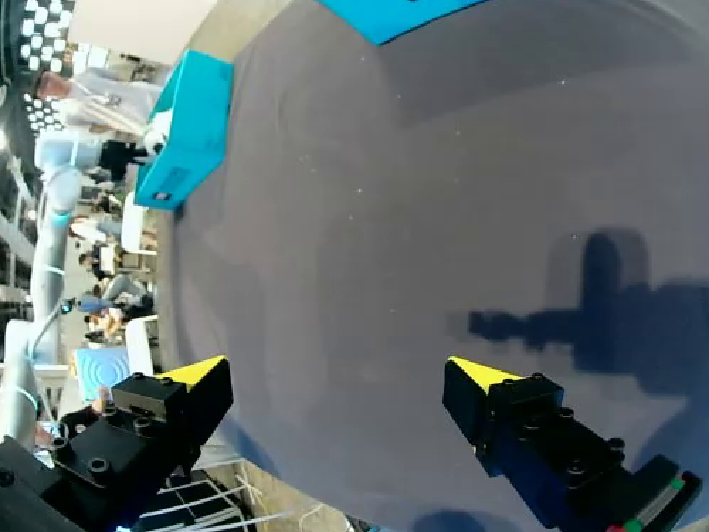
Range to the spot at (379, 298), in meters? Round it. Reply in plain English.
Relative to the camera, the spot at (379, 298) sits at a depth of 0.32m.

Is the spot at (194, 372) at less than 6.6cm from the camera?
no

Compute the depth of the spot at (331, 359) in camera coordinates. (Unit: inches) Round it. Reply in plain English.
The spot at (331, 359) is at a depth of 14in.

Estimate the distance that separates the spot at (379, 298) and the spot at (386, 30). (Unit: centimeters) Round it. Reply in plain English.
The distance from the spot at (379, 298) to the spot at (386, 30) is 33cm.

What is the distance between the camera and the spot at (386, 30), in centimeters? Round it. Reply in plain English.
From the viewpoint of this photo, the spot at (386, 30) is 29cm away.

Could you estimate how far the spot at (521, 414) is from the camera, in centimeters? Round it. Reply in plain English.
The distance between the lens and the spot at (521, 414) is 7cm.

